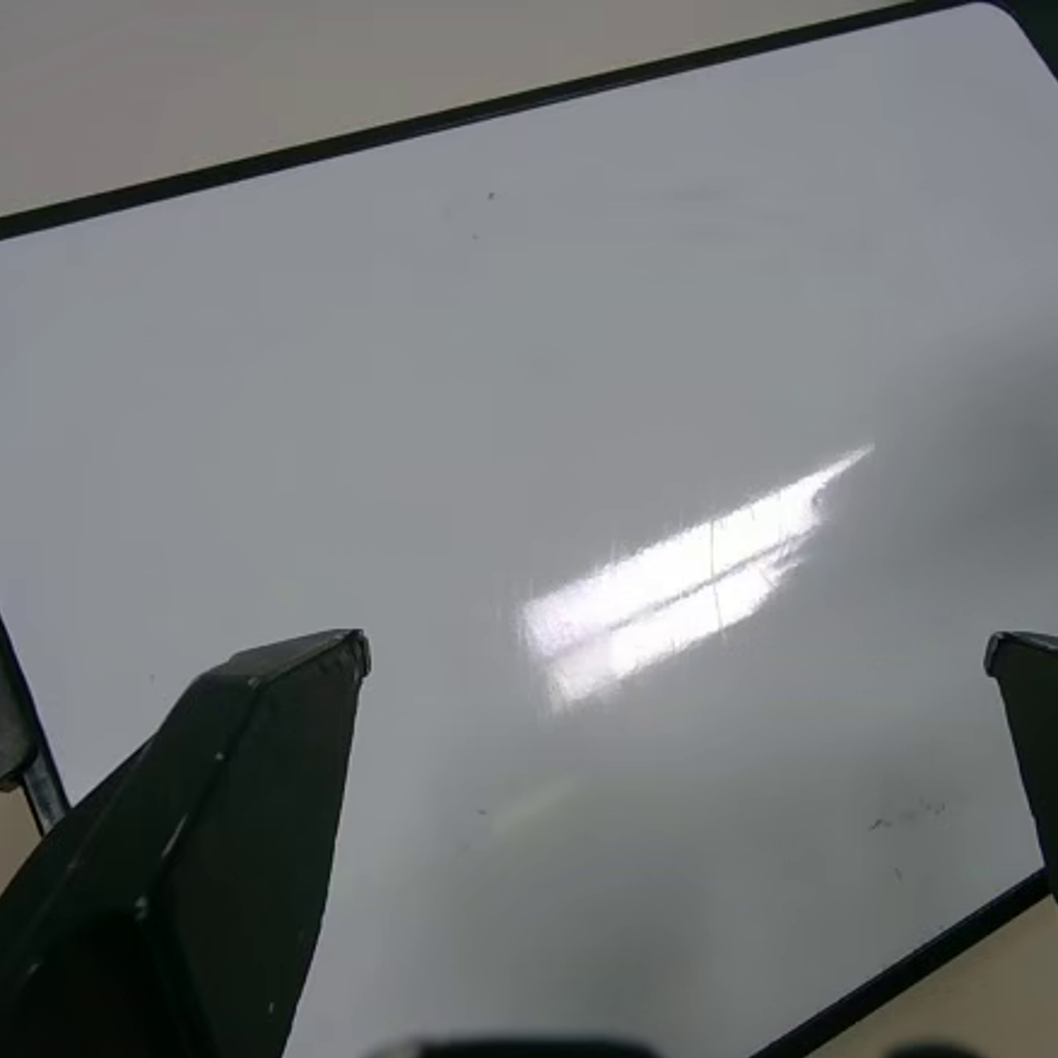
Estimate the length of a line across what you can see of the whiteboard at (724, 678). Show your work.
Real span ≈ 19.3 cm
Edge pixels: (479, 122), (860, 985)
Span in the image = √((860 − 479)² + (985 − 122)²) = 943 px
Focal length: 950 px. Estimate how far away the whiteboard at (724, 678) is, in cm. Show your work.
Depth = focal length × real span / span in the image = 950 × 19.3 / 943 = 19.4 cm
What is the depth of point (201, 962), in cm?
6.3
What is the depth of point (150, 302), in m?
0.18
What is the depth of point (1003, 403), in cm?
21.5
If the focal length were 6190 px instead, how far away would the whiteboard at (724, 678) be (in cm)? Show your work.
Depth = focal length × real span / span in the image = 6190 × 19.3 / 943 = 126.7 cm
